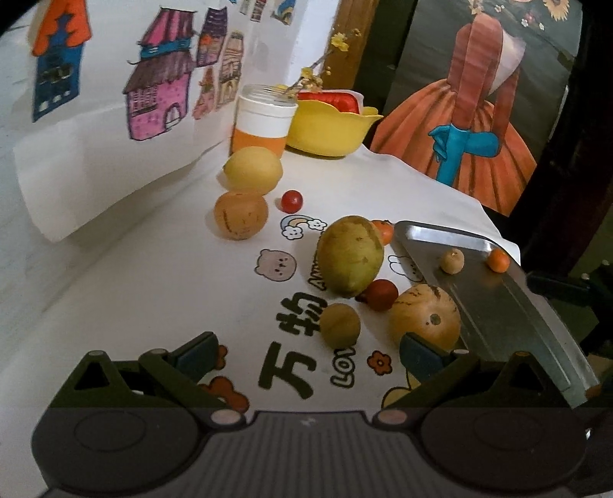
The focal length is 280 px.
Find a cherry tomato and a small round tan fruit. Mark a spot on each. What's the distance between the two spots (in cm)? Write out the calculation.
Cherry tomato: pixel (292, 197), depth ≈ 29.2 cm
Small round tan fruit: pixel (339, 320), depth ≈ 17.4 cm
Difference across the image ≈ 11.2 cm
Depth difference = 29.2 − 17.4 = 11.8 cm
Distance = √(difference across the image² + depth difference²) = √(11.2² + 11.8²) = 16.3 cm
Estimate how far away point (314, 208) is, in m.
0.327
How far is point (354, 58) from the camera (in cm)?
49.2
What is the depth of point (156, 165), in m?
0.212
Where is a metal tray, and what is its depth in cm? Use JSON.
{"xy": [505, 318], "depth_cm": 24.8}
